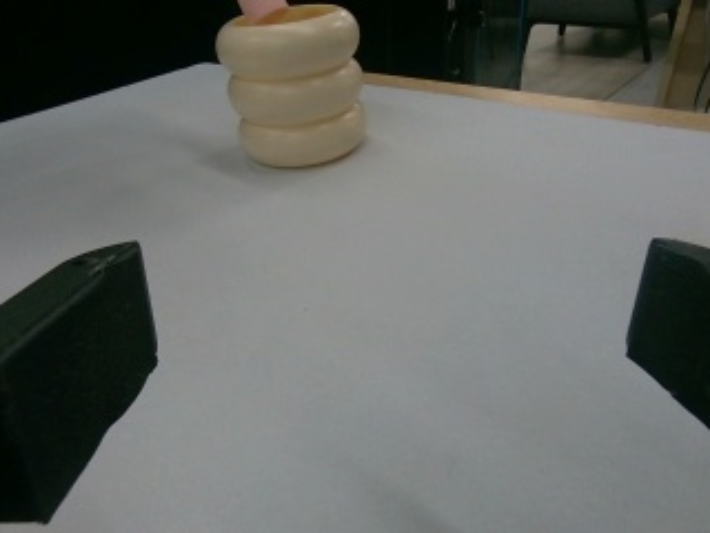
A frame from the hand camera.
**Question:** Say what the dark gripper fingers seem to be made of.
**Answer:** They seem to be made of a hard, dark plastic.

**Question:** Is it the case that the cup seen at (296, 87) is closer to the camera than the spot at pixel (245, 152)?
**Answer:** Yes.

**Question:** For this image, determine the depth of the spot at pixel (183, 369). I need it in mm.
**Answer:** 206

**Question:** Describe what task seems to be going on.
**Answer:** An open gripper seems to be facing a container on a table, perhaps about to reach for it or the pink thing in it.

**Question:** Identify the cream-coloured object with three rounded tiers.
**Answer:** It is a ringed container, like a cup or small pot, with something pink sticking out of it.

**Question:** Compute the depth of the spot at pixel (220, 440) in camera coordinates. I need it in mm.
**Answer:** 175

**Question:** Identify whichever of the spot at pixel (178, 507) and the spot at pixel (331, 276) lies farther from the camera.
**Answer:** spot at pixel (331, 276)

